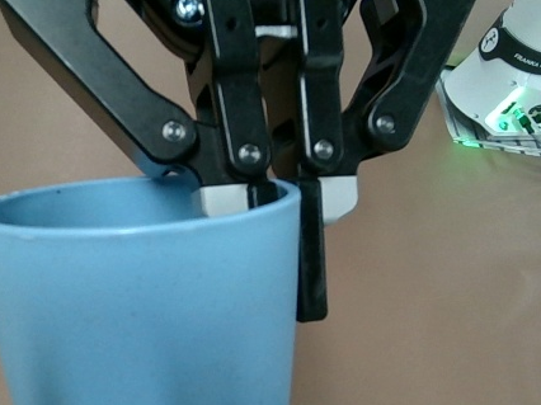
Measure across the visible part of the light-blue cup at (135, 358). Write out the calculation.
Physical span ≈ 6.6 cm
Endpoints: (0, 358), (291, 358)
Span in pixels = 291 − 0 = 291 px
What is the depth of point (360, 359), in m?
0.580
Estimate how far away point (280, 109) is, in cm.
14.1
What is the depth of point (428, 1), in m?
0.143
